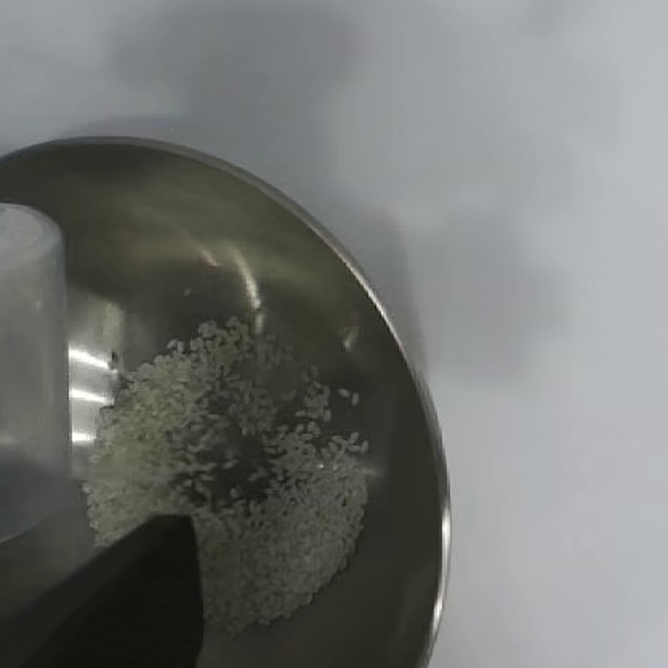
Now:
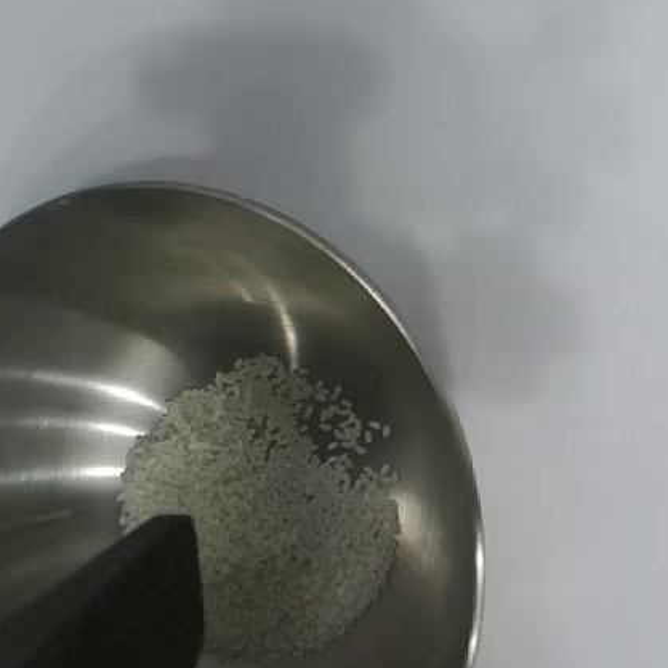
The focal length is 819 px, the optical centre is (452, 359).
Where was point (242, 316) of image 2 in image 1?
[207, 280]
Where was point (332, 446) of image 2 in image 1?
[299, 414]
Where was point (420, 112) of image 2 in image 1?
[393, 75]
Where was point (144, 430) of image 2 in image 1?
[108, 396]
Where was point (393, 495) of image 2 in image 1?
[362, 464]
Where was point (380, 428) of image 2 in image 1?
[349, 396]
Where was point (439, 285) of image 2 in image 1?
[411, 253]
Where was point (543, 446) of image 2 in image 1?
[514, 416]
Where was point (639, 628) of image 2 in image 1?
[607, 598]
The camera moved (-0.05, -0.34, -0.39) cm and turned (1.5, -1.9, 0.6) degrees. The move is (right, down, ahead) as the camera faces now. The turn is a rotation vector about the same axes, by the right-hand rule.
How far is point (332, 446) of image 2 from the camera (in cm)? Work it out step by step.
In image 1: (299, 414)
Lens distortion: small
Without the rotation = (299, 414) rotated by (-1.5, 1.9, -0.6) degrees = (327, 437)
Shift in y = 437 − 446 = -9 px, too small to triangulate
Depth by eye ≈ 30.1 cm
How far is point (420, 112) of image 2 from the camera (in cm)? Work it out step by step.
In image 1: (393, 75)
Lens distortion: small
Without the rotation = (393, 75) rotated by (-1.5, 1.9, -0.6) degrees = (418, 100)
Shift in y = 100 − 112 = -12 px
Pixels from centre = 100 − 359 = -259 px
Depth = (focal length × move down − pixels from centre × move ahead) / shift = (819 × (-0.34) − (-259) × (-0.39)) / (-12) = (-278.46 − 101.01) / (-12) = -379.47 / (-12) = 31.6 cm
